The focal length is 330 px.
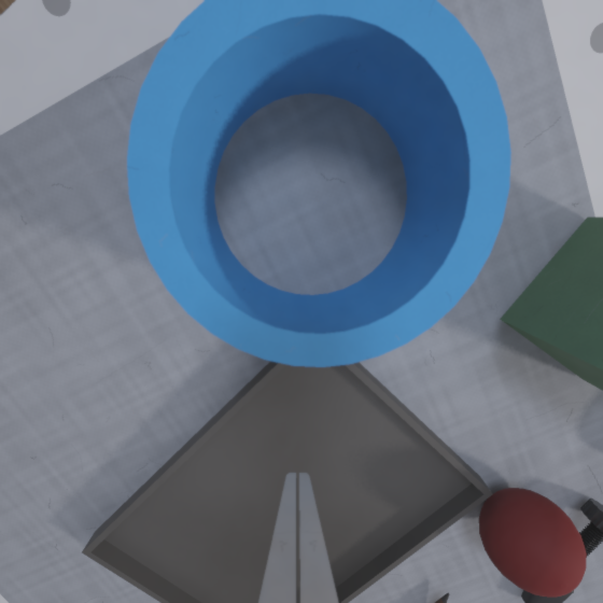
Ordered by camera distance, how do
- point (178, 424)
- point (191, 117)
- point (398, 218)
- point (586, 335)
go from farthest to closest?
point (178, 424)
point (398, 218)
point (586, 335)
point (191, 117)

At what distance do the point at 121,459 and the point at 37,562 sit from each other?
0.269 ft

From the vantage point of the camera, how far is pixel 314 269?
136 millimetres

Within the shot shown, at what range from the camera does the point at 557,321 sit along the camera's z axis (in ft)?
0.382

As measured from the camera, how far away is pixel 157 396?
0.149 metres

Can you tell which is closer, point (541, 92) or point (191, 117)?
point (191, 117)

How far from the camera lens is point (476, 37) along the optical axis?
116 mm

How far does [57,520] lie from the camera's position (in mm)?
165

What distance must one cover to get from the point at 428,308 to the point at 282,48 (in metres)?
0.079

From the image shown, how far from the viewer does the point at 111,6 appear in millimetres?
114

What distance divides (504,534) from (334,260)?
139mm

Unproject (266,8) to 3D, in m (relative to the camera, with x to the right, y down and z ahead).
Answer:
(-0.008, -0.065, 0.073)

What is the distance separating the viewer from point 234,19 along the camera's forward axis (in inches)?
2.88

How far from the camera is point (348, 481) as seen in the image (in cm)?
15.9

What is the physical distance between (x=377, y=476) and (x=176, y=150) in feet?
0.527

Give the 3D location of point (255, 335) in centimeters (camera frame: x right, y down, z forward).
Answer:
(-1.3, 1.0, 9.2)
